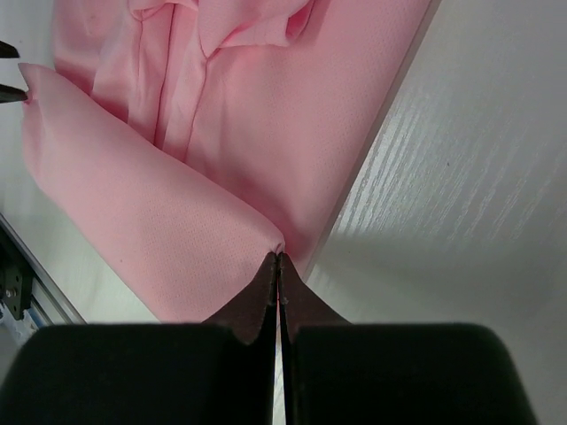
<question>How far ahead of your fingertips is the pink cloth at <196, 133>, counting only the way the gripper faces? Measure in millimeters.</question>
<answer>approximately 70 mm</answer>
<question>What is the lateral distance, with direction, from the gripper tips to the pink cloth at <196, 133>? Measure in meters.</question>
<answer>left 0.043 m</answer>
